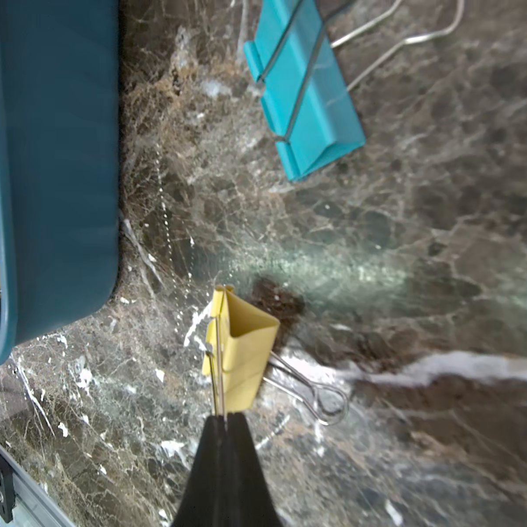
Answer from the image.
horizontal and vertical gripper correction for the yellow binder clip near column 242, row 347: Right 8 millimeters, up 13 millimeters
gripper advance to level with the yellow binder clip near column 242, row 347: 22 millimeters
